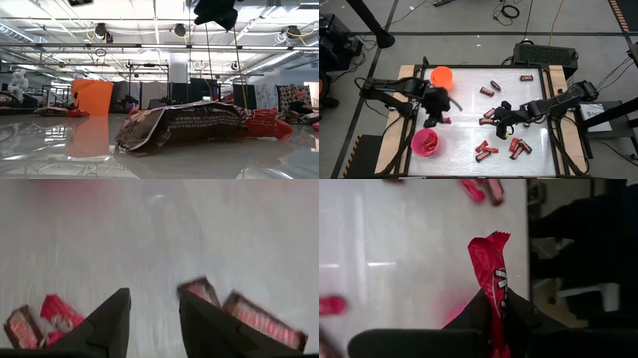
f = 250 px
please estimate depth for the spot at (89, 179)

39.1 centimetres

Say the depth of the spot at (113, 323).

7.1 centimetres

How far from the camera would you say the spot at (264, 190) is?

35.9 centimetres

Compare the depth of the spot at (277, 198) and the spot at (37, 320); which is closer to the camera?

the spot at (37, 320)

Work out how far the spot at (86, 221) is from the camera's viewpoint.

35.8 centimetres

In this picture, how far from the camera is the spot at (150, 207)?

36.0 centimetres

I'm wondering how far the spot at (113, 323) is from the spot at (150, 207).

30.8 centimetres

